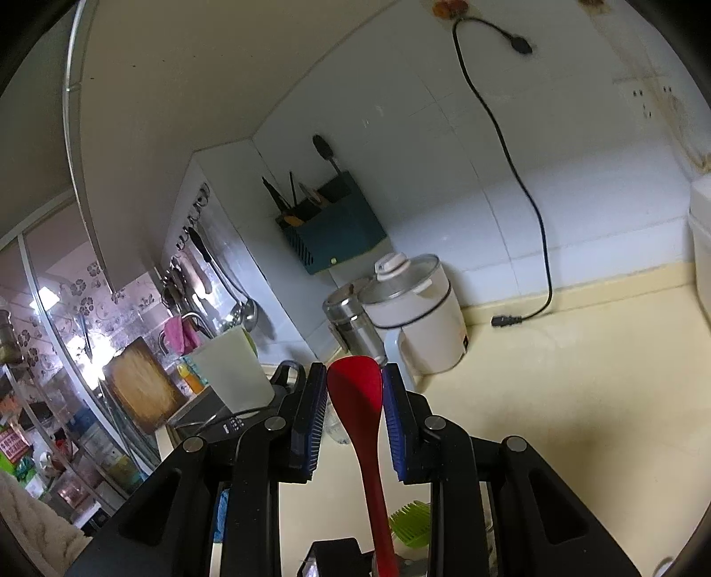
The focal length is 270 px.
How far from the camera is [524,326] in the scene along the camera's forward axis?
454 mm

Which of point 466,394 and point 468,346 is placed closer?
point 466,394

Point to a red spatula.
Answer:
(357, 391)

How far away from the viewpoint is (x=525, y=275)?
0.441 metres

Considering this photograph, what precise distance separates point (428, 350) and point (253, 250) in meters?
0.437

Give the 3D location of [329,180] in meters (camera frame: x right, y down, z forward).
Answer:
(-0.046, -0.261, 0.538)

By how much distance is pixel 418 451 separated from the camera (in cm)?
7.1

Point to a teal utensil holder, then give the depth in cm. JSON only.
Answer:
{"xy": [333, 231], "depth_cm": 55.2}

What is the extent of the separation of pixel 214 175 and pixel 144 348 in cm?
104.0

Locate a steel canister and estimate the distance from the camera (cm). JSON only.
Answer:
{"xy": [350, 320], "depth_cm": 58.2}

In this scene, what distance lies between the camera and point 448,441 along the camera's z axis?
6.8cm

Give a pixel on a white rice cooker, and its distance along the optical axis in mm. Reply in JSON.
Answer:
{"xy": [413, 320], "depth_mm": 441}

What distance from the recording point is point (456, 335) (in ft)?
1.549

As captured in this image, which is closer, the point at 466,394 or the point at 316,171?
the point at 466,394

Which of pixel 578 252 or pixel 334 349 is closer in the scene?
pixel 578 252

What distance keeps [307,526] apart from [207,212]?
702 millimetres

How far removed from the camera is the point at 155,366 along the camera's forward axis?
1.100 meters

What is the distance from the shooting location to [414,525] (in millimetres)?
112

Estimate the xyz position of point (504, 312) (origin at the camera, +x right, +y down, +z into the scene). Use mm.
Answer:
(311, 18, 494)

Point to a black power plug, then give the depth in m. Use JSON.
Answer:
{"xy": [507, 320], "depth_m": 0.484}

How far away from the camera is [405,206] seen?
0.513 meters

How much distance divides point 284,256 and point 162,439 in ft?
3.231
